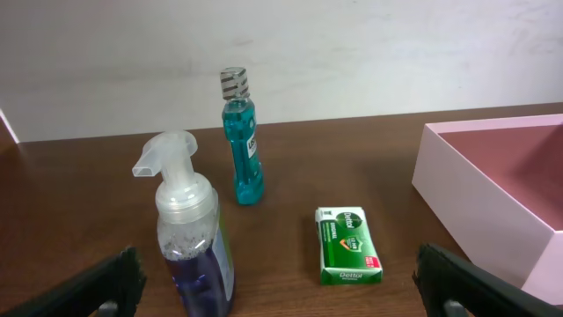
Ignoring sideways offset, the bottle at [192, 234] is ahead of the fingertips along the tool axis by 7.9 centimetres.
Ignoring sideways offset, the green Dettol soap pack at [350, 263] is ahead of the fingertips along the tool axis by 12.4 centimetres.
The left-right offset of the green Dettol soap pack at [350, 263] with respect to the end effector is 6.3 centimetres right.
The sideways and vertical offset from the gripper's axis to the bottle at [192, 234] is 6.0 centimetres left and 5.8 centimetres down.
